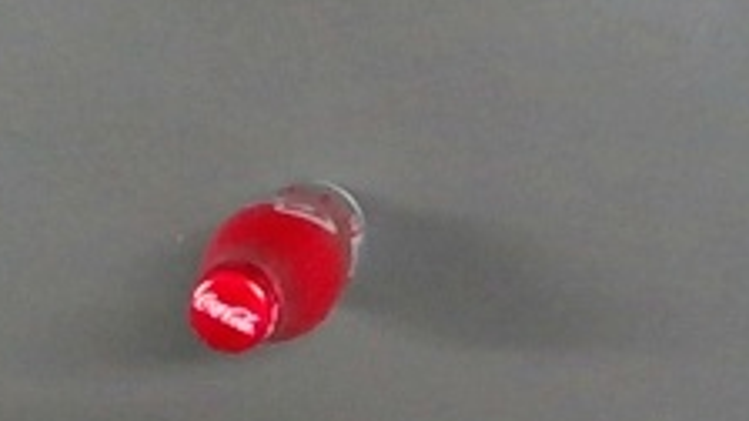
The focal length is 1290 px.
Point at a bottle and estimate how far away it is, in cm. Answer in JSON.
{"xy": [279, 262], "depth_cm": 43.2}
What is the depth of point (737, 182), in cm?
57.3
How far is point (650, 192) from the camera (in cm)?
57.6
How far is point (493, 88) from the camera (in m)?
0.571
